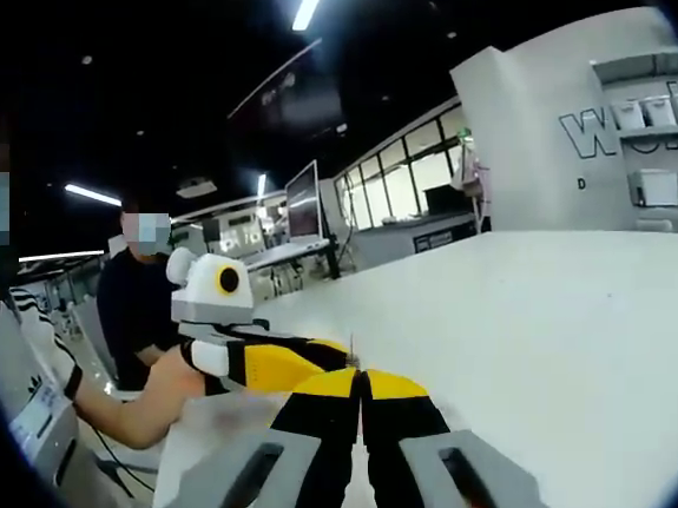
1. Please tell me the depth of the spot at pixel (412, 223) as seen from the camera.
282.0 cm or so.
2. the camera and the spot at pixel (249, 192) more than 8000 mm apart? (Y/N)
N
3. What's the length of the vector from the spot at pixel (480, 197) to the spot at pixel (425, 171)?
Around 204.7 cm.
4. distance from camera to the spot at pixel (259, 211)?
I'd estimate 519.0 cm.
